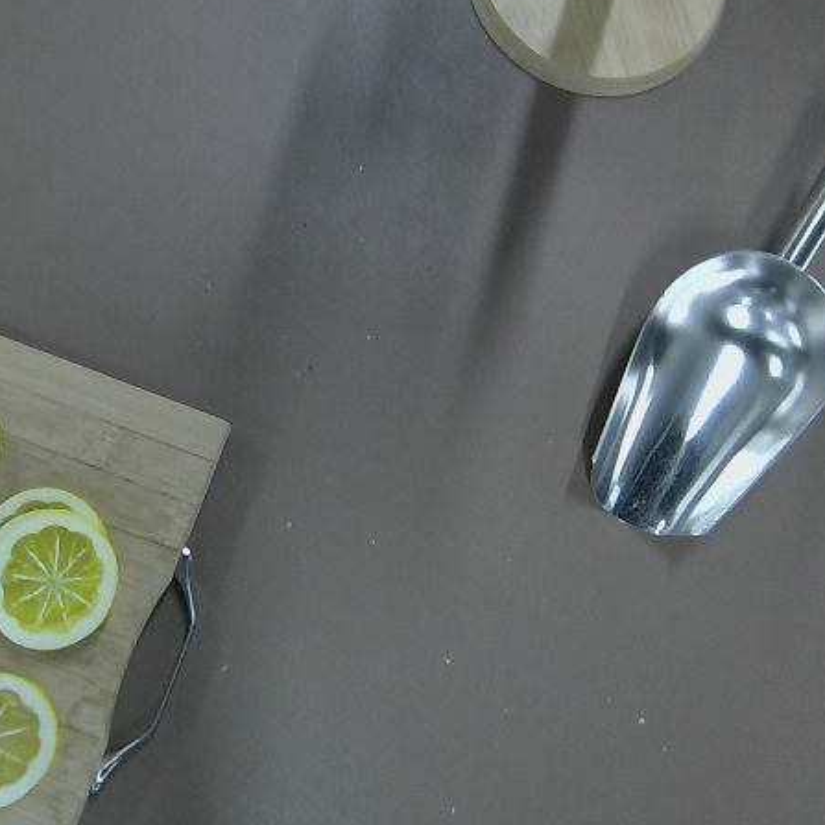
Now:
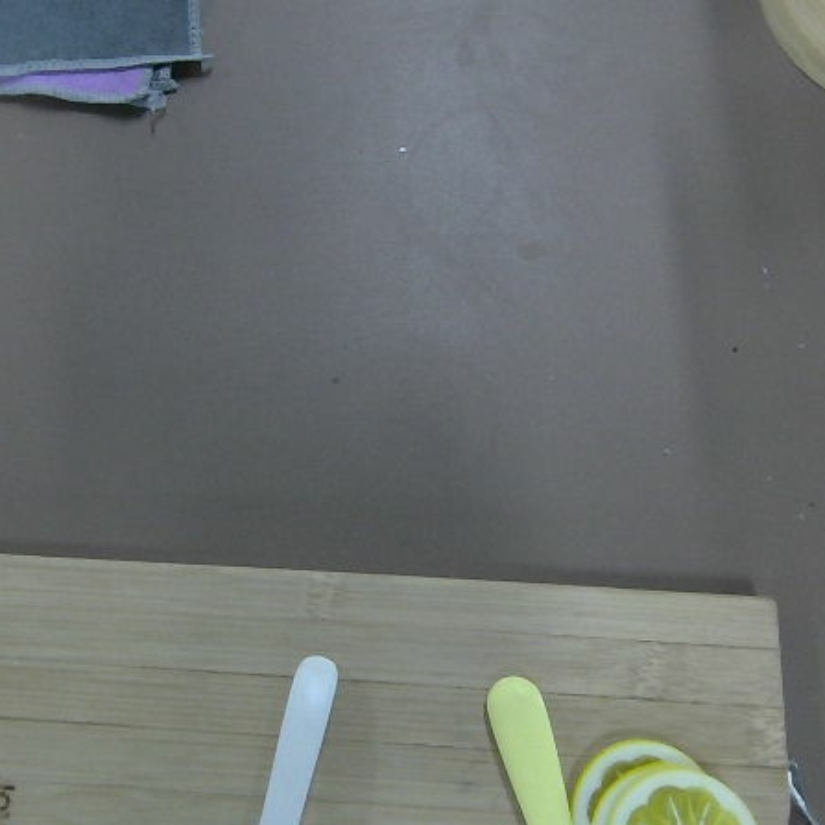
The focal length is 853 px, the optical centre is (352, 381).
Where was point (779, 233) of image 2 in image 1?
[388, 141]
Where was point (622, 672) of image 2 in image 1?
[78, 439]
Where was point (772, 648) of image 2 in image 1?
[208, 459]
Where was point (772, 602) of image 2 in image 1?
[226, 424]
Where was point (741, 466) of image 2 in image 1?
[265, 319]
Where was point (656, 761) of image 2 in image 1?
[67, 508]
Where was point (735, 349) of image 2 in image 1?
[305, 225]
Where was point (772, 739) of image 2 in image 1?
[176, 525]
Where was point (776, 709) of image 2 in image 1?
[190, 505]
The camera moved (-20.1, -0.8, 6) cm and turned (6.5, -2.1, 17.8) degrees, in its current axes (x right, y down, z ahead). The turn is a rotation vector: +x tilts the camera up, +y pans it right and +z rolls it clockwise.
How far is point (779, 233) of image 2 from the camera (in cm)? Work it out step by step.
Match in image 1: (388, 141)
Lens distortion: small
Corrected for the turn = (388, 141) rotated by (-6.5, 2.1, -17.8) degrees = (359, 237)
Shift in x = 359 - 779 = -420 px
Pixels from centre = 359 - 352 = 7 px
Depth = (focal length * move right - pixels from centre * move ahead) / shift = (853 * (-20.1) - 7 * 6) / (-420) = (-17145.3 - 42) / (-420) = -17187.3 / (-420) = 40.9 cm
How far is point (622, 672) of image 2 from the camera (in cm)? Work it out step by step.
Match in image 1: (78, 439)
Lens distortion: small
Corrected for the turn = (78, 439) rotated by (-6.5, 2.1, -17.8) degrees = (153, 612)
Shift in x = 153 - 622 = -469 px
Pixels from centre = 153 - 352 = -199 px
Depth = (focal length * move right - pixels from centre * move ahead) / shift = (853 * (-20.1) - (-199) * 6) / (-469) = (-17145.3 - (-1194)) / (-469) = -15951.3 / (-469) = 34.0 cm
